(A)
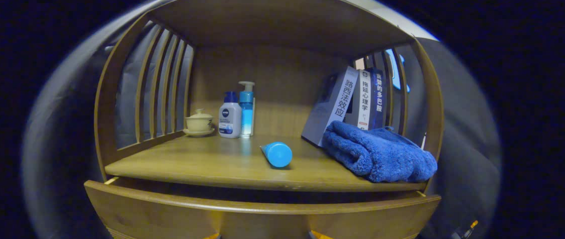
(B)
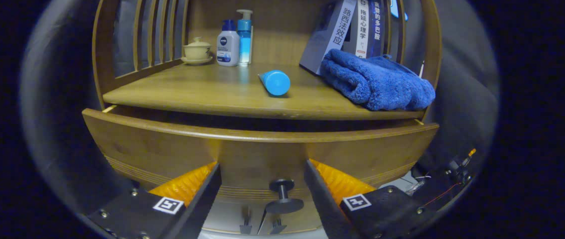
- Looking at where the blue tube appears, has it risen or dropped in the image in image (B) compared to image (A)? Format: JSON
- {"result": "risen"}
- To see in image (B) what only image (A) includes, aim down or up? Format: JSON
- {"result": "up"}
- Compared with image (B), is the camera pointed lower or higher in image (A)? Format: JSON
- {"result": "higher"}
